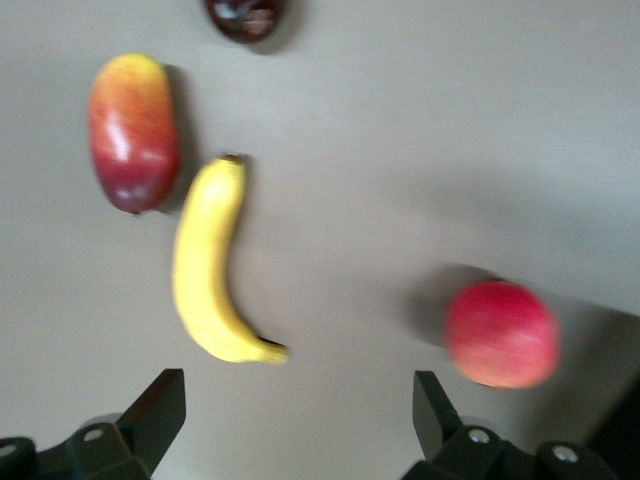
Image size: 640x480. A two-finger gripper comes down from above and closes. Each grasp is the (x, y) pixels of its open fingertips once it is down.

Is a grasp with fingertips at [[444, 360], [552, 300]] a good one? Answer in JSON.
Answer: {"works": true}

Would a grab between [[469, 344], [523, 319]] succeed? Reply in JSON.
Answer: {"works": false, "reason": "too_narrow"}

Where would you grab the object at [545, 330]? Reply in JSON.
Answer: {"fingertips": [[440, 355], [556, 306]]}

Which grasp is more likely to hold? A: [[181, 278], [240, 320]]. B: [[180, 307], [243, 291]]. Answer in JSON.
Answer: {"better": "B", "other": "finger_hits_object"}

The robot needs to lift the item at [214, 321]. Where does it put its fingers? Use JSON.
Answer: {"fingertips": [[166, 267], [250, 267]]}

